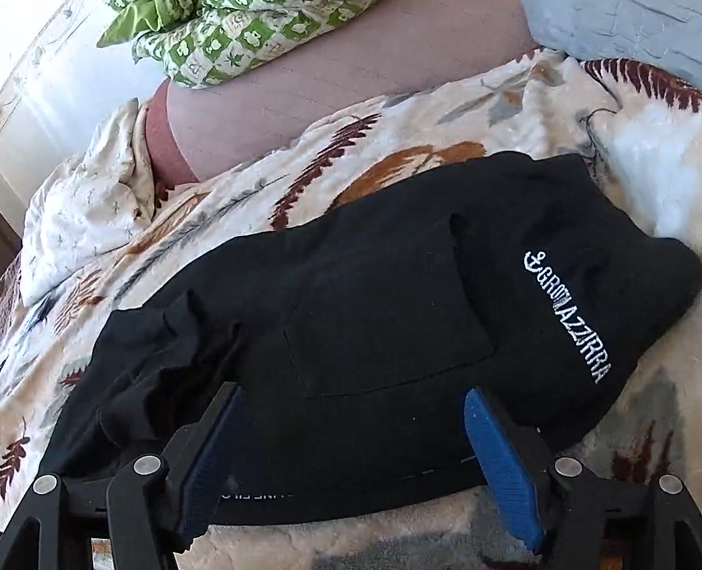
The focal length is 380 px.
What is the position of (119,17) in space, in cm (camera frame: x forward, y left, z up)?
(43.1, 39.0, 44.9)

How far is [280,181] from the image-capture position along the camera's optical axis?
406mm

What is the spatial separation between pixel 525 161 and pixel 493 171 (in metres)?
0.018

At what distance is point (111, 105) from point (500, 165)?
103.1 centimetres

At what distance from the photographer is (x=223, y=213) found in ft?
1.371

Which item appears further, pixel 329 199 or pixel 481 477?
pixel 329 199

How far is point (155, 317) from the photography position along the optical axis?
231mm

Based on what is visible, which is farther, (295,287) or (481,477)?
(295,287)

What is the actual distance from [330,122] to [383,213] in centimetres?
35.4

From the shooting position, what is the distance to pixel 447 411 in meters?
0.129

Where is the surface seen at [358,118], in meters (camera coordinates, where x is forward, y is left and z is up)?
(0.468, -0.009, 0.219)

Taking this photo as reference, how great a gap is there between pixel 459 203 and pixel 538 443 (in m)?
0.131

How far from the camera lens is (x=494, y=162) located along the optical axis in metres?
0.182

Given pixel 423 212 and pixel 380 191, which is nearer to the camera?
pixel 423 212

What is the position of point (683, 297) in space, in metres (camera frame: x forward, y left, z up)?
(0.101, -0.122, -0.004)

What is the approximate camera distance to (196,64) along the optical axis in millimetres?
455

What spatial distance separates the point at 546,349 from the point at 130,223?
1.948 ft

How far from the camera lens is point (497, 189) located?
17.1cm

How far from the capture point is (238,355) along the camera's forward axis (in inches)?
7.82

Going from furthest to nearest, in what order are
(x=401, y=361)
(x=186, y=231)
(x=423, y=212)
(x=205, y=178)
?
(x=205, y=178), (x=186, y=231), (x=423, y=212), (x=401, y=361)

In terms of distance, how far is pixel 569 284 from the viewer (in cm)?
12.6

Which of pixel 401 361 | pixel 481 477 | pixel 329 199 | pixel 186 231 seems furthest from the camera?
pixel 186 231

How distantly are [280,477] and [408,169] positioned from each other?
0.831 feet
